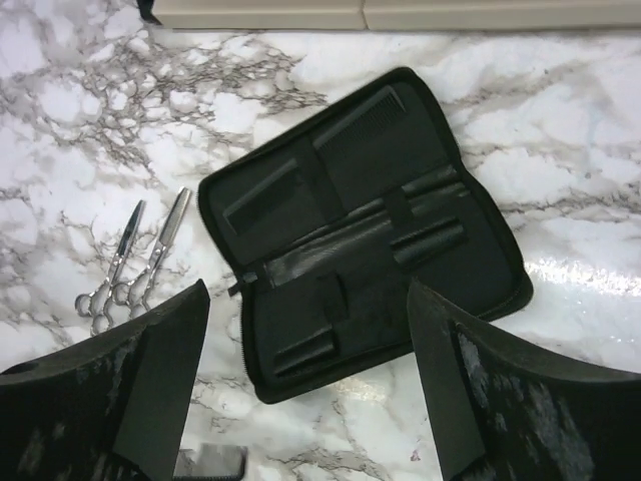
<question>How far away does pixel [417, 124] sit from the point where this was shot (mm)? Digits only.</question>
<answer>312</answer>
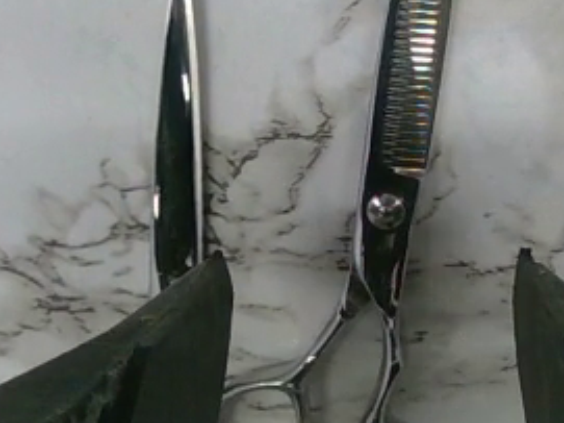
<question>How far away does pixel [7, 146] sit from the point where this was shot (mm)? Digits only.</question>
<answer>198</answer>
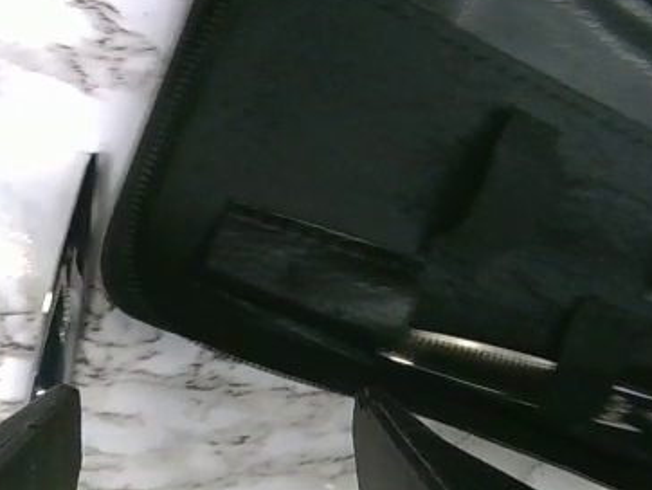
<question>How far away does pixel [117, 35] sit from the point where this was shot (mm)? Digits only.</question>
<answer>158</answer>
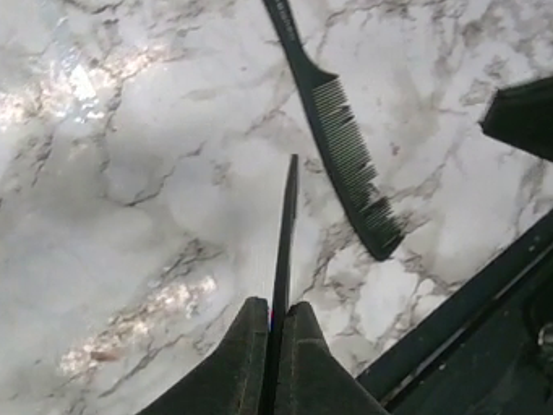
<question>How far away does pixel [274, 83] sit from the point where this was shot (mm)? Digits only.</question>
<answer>356</answer>
